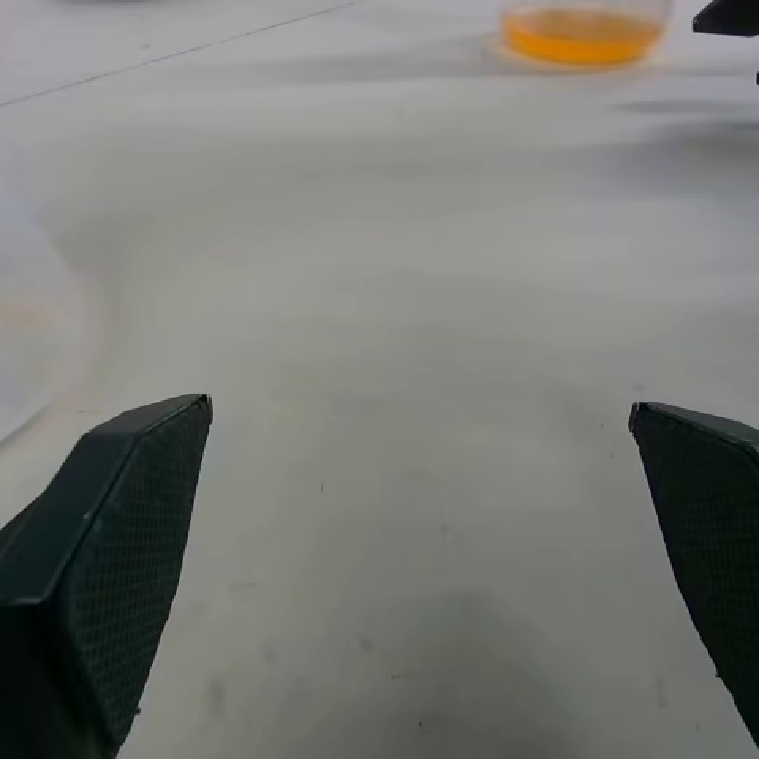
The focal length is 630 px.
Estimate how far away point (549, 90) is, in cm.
31.9
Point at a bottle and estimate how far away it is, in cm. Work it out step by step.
Location: (581, 40)
Endpoints: (503, 33), (661, 33)
Span in the image = 661 - 503 = 158 px
Actual span ≈ 8.7 cm
Distance = focal length × actual span / span in the image = 630 × 8.7 / 158 = 34.7 cm
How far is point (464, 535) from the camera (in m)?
0.14
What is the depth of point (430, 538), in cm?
13.5
